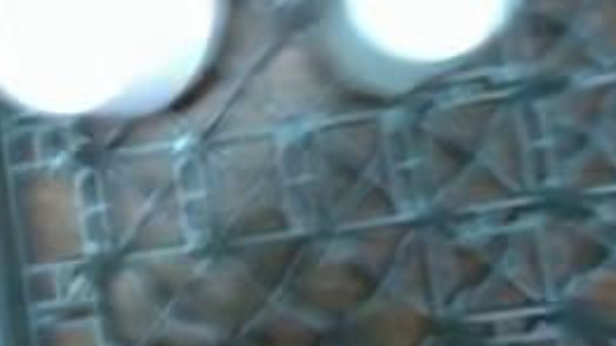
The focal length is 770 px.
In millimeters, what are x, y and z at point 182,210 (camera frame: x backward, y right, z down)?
(-378, -63, 19)

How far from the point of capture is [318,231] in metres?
0.38

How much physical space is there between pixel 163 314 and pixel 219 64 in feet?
0.42

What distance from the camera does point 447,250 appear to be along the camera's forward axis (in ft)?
1.25

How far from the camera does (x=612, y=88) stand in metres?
0.38

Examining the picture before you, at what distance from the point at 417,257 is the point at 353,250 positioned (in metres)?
0.03

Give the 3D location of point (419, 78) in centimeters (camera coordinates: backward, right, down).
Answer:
(-38.0, 5.2, -4.6)

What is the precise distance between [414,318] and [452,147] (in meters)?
0.08

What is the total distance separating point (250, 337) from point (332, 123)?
0.368 ft

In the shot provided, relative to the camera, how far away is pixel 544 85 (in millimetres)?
382

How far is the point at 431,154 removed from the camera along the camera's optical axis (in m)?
0.38

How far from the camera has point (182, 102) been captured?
377 millimetres

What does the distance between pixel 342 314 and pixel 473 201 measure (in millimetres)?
82

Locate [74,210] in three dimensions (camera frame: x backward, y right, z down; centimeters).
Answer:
(-37.5, -11.8, 1.9)

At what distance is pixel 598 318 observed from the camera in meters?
0.38

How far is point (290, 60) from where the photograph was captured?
379mm

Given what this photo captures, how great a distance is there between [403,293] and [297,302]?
1.97 inches

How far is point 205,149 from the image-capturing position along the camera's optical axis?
37.9 centimetres
